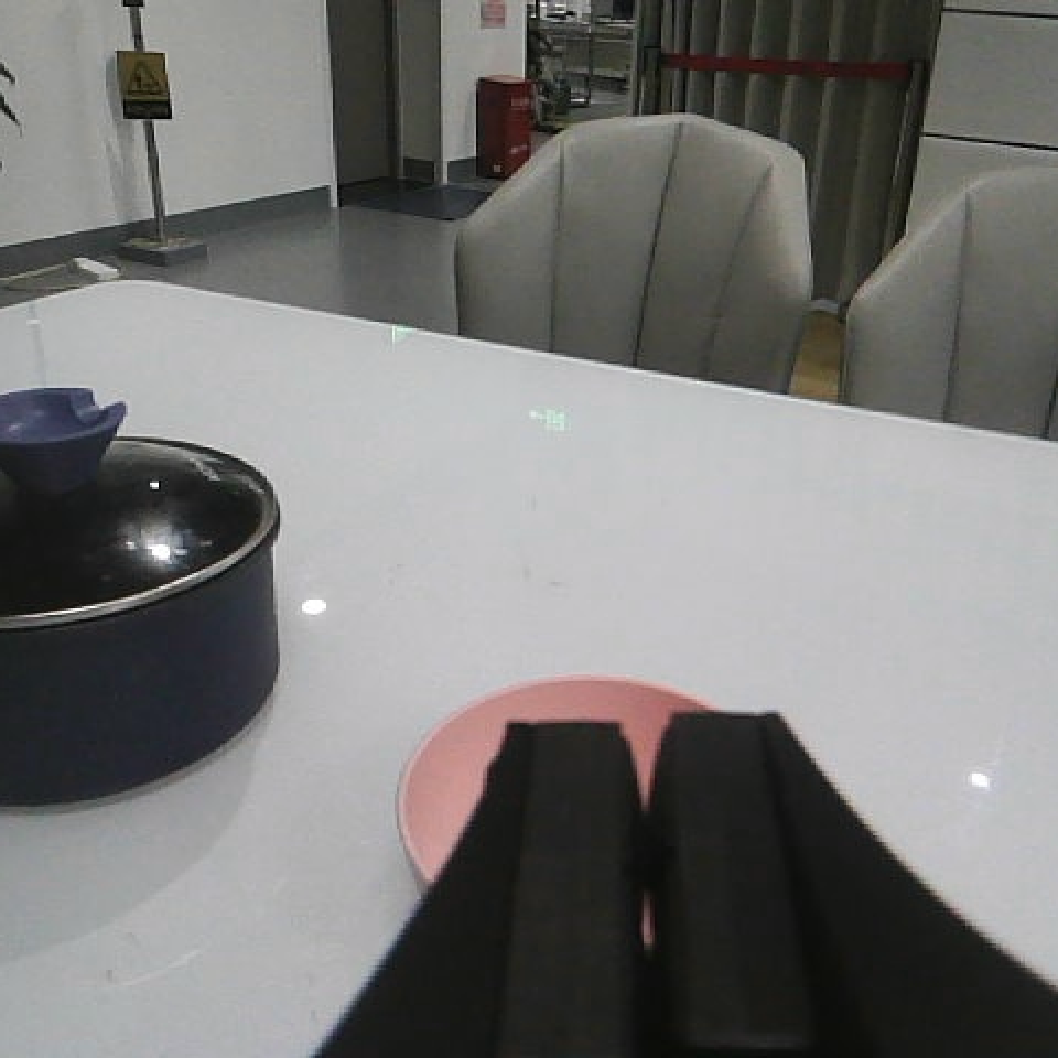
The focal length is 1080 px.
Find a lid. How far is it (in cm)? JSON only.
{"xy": [173, 512], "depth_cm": 46.6}
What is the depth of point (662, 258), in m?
1.392
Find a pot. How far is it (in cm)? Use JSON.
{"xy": [100, 629], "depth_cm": 40.1}
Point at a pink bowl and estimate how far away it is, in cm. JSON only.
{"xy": [441, 781], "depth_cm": 40.1}
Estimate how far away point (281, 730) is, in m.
0.481
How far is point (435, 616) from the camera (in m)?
0.576
